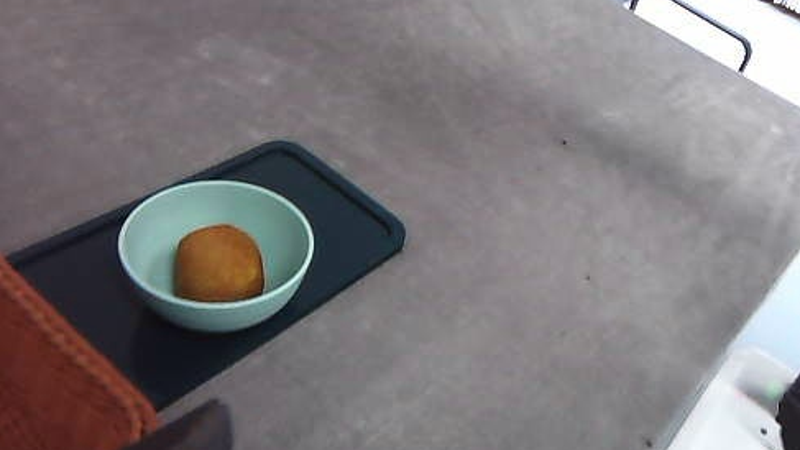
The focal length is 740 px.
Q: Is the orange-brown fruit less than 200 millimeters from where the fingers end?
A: no
